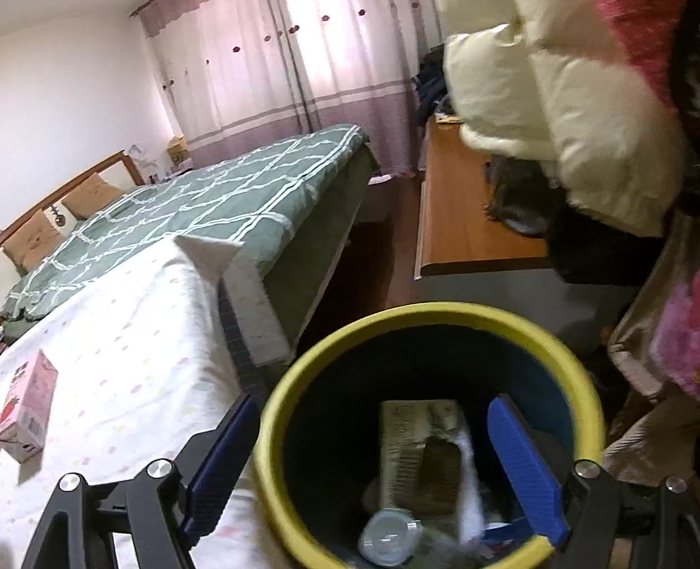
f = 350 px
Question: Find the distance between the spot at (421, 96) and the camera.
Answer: 2127 millimeters

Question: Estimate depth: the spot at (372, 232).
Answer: 2138 millimeters

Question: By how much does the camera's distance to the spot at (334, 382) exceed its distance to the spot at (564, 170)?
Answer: 90 millimeters

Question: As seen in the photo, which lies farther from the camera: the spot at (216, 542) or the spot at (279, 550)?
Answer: the spot at (279, 550)

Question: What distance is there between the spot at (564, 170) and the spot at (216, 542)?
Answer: 318 millimeters

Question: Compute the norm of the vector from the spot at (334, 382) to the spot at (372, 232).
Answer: 1893 millimeters

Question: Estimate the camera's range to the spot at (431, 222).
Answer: 723 millimeters

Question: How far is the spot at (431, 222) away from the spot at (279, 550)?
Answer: 677 millimeters

